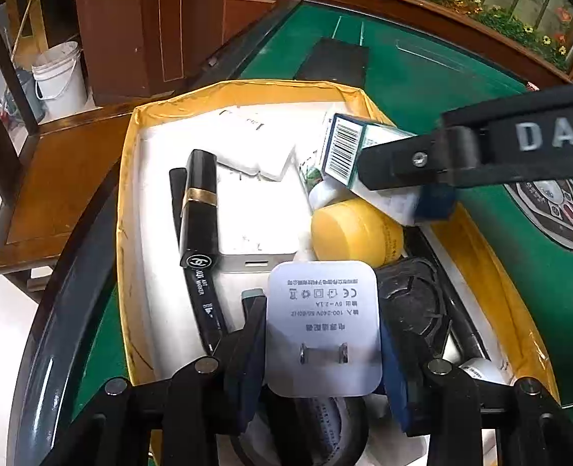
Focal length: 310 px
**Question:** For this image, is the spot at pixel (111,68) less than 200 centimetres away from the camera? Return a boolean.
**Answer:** True

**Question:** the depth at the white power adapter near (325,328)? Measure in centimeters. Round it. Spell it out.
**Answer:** Ten centimetres

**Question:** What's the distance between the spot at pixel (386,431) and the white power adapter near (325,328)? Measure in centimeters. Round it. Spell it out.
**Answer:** Seven centimetres

